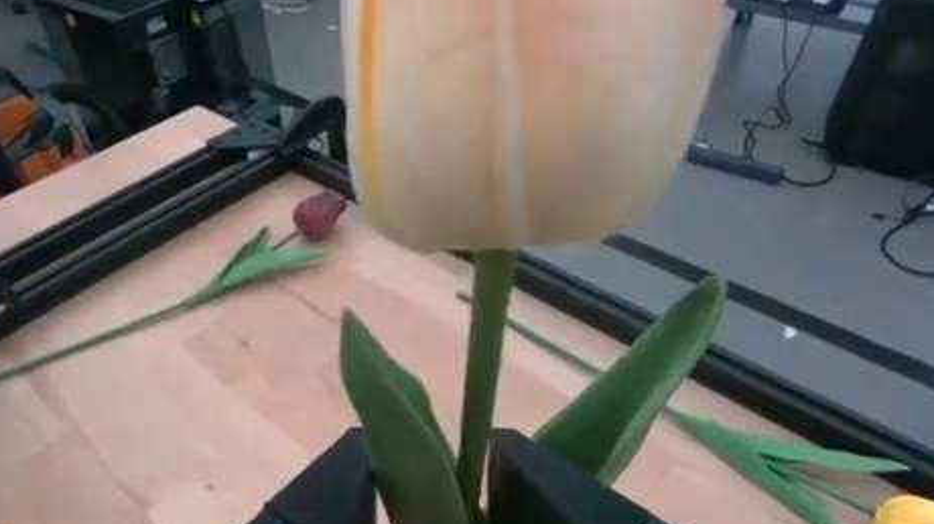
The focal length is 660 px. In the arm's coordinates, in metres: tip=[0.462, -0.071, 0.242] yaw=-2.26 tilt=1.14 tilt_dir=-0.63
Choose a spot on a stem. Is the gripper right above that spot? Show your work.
Stem: at (496, 263)
Going straight down, the gripper lands at: (436, 447)
Gap right in the image ~ 0.010 m
Gap up in the image ~ 0.003 m
Image right, in the arm's axes = (cos(yaw), sin(yaw)) = (cos(-2.26), sin(-2.26)) = (-0.636, -0.772)
Image up, in the arm's axes = (-sin(yaw), cos(yaw)) = (0.772, -0.636)
Move = gap right * image right + gap up * image up = 0.010 * (-0.636, -0.772) + 0.003 * (0.772, -0.636) = (-0.004, -0.010) m
Goal = tip + move = (0.462, -0.071) + (-0.004, -0.010) = (0.458, -0.081) m
Distance to move = sqrt((-0.004)**2 + (-0.010)**2) = 0.011 m
Lined up (within 0.02 m)? 0.011 < 0.02, so yes
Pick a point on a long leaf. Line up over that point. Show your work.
Long leaf: at (725, 443)
Going straight down, the gripper lands at: (436, 447)
Gap right in the image ~ 0.170 m
Gap up in the image ~ 0.165 m
Image right, in the arm's axes = (cos(yaw), sin(yaw)) = (cos(-2.26), sin(-2.26)) = (-0.636, -0.772)
Image up, in the arm's axes = (-sin(yaw), cos(yaw)) = (0.772, -0.636)
Move = gap right * image right + gap up * image up = 0.170 * (-0.636, -0.772) + 0.165 * (0.772, -0.636) = (0.019, -0.236) m
Goal = tip + move = (0.462, -0.071) + (0.019, -0.236) = (0.481, -0.307) m
Distance to move = sqrt(0.019**2 + (-0.236)**2) = 0.237 m
Already lined up (within 0.02 m)? 0.237 >= 0.02, so no
